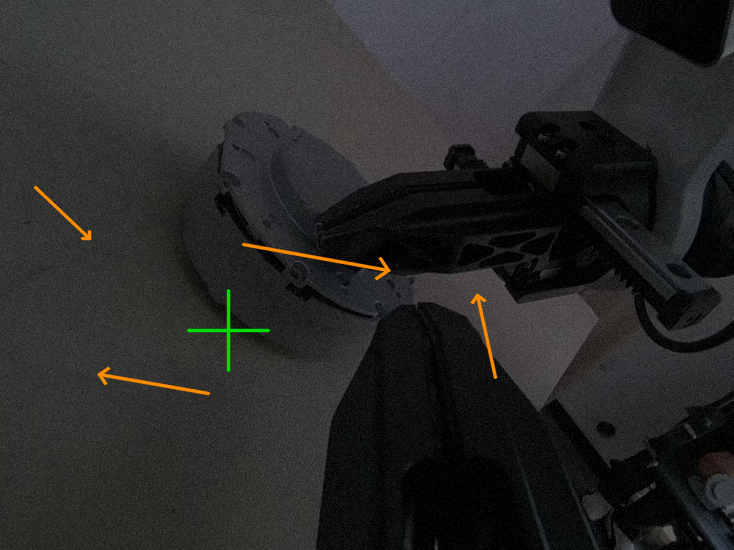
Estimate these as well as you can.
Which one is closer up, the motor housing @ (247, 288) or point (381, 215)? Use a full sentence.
Looking at the motor housing @ (247, 288) and point (381, 215), what sits nearer the lens is point (381, 215).
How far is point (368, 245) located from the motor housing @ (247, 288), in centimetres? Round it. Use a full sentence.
From point (368, 245) to the motor housing @ (247, 288) it is 5cm.
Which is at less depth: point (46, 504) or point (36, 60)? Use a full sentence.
Depth-wise, of point (46, 504) and point (36, 60), the nearer is point (46, 504).
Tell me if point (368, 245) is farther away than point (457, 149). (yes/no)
No.
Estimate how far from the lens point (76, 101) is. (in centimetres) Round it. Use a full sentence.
Looking through the camera, point (76, 101) is about 18cm away.
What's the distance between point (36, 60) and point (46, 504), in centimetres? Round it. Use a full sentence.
The 3D distance between point (36, 60) and point (46, 504) comes to 17cm.
